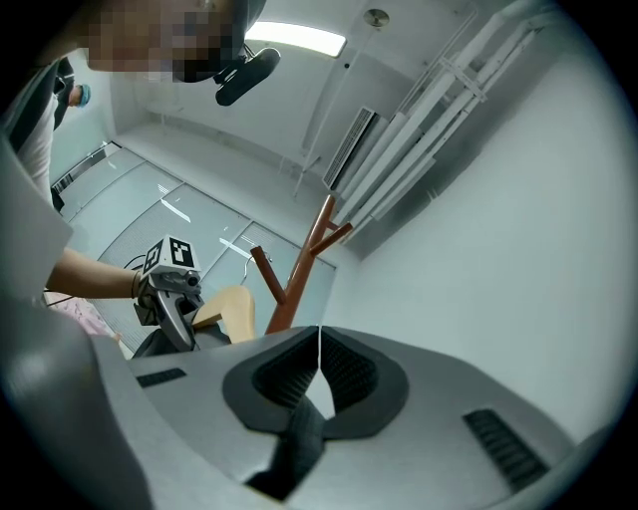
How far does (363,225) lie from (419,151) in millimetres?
788

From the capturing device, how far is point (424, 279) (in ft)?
2.59

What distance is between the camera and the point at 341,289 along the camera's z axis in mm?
1420

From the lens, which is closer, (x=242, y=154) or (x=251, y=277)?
(x=251, y=277)

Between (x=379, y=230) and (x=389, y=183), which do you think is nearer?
(x=389, y=183)

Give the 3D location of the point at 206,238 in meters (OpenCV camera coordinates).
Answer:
(-0.937, -0.114, 1.058)

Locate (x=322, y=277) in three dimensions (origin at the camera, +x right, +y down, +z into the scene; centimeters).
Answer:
(1.0, 23.6, 140.9)

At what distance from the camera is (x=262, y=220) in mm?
1347

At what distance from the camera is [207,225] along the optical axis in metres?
1.10

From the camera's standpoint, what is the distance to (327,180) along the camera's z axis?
4.430ft

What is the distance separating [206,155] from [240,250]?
4.529ft

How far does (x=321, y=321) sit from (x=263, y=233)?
0.93 metres

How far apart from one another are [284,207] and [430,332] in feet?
5.12

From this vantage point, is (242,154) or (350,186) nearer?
(350,186)

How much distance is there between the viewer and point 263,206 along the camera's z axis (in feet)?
4.66

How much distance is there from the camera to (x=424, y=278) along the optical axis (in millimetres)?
794

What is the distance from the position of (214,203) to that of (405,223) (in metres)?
1.76

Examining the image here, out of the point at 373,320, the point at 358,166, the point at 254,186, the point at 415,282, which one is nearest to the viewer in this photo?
the point at 415,282

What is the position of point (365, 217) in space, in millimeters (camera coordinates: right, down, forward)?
(410, -327, 1359)

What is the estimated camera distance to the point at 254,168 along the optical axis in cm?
158.1

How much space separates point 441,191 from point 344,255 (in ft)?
3.54

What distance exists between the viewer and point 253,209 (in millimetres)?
1356

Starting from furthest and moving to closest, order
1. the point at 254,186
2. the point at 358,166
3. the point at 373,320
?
1. the point at 254,186
2. the point at 358,166
3. the point at 373,320
